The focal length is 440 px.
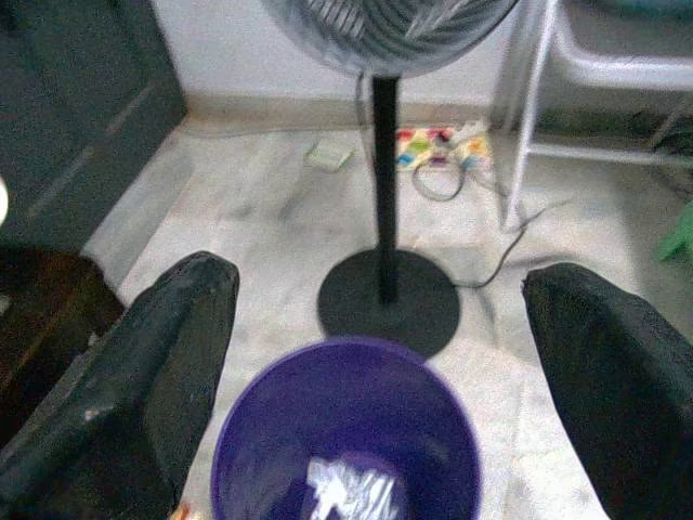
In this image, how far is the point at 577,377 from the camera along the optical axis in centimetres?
8.1

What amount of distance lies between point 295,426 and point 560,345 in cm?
55.1

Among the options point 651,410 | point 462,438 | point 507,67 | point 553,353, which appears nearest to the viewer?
point 651,410

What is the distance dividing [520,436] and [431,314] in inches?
9.94

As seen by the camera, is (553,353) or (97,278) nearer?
(553,353)

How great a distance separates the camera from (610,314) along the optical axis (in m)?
0.072

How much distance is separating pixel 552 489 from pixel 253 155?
3.350 feet

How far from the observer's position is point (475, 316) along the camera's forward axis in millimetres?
860

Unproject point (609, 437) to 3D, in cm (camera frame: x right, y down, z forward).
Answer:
(4.3, 2.9, 7.2)

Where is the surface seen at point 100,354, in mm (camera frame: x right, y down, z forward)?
(-34, 13, 62)

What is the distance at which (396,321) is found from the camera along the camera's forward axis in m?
0.846

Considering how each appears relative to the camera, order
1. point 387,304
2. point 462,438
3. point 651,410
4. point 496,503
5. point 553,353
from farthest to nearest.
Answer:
point 387,304, point 496,503, point 462,438, point 553,353, point 651,410

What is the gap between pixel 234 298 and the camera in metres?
0.102

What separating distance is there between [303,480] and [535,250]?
650mm

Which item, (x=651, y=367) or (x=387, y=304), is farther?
(x=387, y=304)

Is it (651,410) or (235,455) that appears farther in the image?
(235,455)

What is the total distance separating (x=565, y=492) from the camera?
2.204 ft

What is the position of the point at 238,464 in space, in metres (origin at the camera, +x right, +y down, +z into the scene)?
(-0.115, 0.222, 0.479)

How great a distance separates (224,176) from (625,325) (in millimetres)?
1194

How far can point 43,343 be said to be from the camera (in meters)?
0.415

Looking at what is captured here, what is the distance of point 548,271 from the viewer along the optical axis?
9.6 centimetres

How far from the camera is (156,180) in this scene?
119.1 centimetres

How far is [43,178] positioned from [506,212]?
39.84 inches
